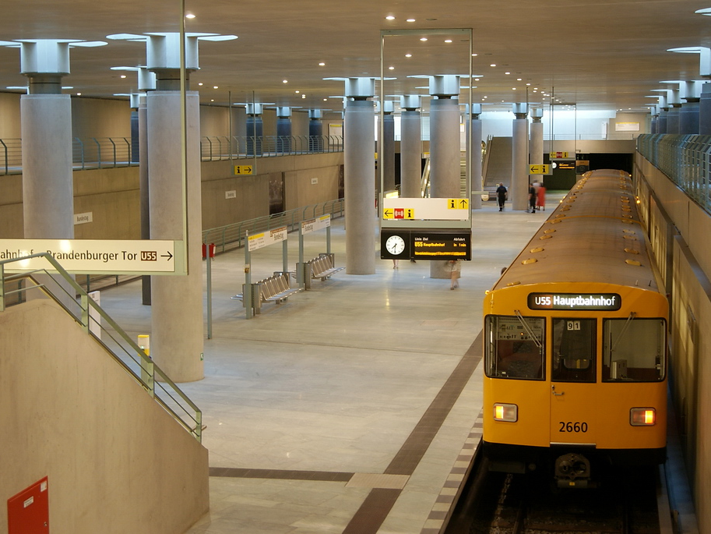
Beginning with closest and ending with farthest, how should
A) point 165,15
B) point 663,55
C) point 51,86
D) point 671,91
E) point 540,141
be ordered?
1. point 165,15
2. point 51,86
3. point 663,55
4. point 671,91
5. point 540,141

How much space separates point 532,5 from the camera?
37.5 ft

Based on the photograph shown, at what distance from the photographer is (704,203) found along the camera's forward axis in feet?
36.7

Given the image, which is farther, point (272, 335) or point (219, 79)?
point (219, 79)

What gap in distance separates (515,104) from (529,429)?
41201mm

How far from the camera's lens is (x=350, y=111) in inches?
1089

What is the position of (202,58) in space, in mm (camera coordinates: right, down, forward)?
(-3164, -4288, 19550)

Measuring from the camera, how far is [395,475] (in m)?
11.3

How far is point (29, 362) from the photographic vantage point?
258 inches

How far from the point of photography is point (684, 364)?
11268mm

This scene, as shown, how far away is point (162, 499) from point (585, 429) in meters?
4.22

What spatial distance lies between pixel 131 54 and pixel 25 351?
504 inches

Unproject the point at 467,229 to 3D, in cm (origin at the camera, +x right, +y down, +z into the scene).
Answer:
(187, -62, 1590)

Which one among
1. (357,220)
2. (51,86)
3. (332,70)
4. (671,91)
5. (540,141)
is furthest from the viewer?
(540,141)

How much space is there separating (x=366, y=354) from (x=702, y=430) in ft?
32.3

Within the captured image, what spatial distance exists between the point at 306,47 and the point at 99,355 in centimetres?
1028

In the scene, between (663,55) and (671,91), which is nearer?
(663,55)

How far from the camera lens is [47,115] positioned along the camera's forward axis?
15.8 meters

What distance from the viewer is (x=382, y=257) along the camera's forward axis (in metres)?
17.3

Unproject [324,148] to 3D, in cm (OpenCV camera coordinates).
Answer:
(-207, -784, 6295)

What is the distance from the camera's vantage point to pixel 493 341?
9818 mm

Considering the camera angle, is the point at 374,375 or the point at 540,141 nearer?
the point at 374,375

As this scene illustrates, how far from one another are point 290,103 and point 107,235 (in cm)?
2069
